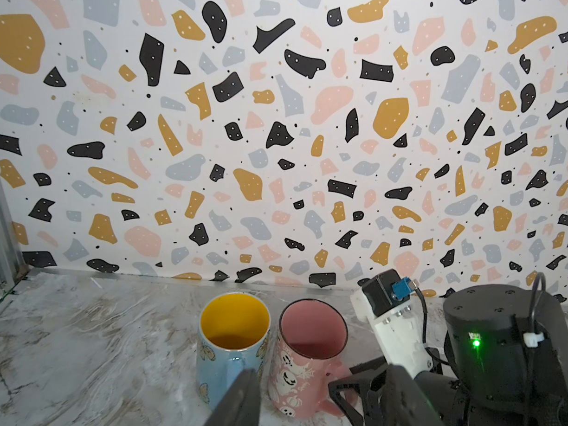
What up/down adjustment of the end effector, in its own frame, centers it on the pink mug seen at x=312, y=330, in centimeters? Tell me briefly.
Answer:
It's 23.8 cm down in the gripper's frame.
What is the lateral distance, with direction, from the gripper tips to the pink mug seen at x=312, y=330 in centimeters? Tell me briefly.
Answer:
1.2 cm left, more or less.
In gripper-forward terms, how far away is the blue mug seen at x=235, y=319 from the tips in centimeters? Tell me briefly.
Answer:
Approximately 24.7 cm.
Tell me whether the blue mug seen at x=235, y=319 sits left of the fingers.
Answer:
yes
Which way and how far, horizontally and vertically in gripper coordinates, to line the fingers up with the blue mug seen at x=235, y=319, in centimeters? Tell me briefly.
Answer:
Move 11.3 cm left and 21.8 cm down.
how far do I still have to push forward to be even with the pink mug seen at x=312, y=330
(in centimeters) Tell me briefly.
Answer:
24.7 cm or so.
